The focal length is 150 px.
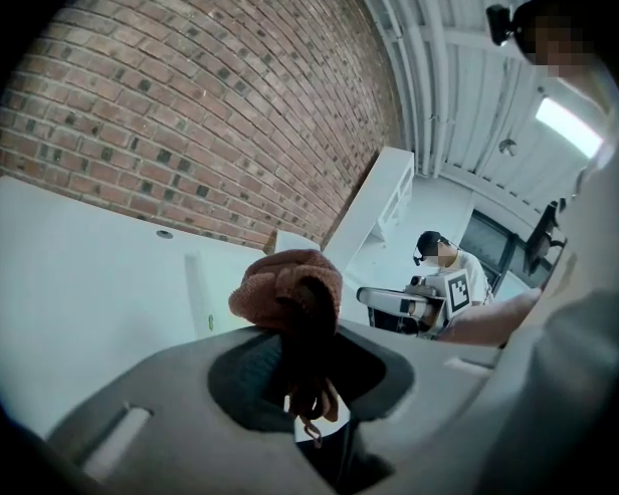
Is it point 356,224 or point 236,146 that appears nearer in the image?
point 236,146

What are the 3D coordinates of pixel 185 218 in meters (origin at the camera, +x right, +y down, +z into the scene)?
(-0.488, -0.115, 0.493)

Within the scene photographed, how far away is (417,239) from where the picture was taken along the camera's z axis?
1.911m

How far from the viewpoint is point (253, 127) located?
492 mm

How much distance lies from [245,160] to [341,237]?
0.855m

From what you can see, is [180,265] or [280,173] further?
[280,173]

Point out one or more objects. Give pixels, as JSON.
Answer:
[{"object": "bunched reddish-brown cloth", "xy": [287, 289]}]

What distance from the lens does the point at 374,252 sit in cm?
172.3

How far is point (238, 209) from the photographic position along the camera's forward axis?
0.644 metres

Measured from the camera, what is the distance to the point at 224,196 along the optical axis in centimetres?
56.8

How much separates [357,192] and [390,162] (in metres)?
0.380

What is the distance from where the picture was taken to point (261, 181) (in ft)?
2.137

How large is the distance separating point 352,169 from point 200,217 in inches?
41.32

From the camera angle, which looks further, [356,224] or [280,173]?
[356,224]

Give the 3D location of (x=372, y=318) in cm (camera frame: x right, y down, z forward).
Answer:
(11.3, 12.8, 24.6)

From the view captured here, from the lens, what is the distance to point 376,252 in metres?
1.718

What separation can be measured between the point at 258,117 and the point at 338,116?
0.505m

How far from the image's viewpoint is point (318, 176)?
0.873 m
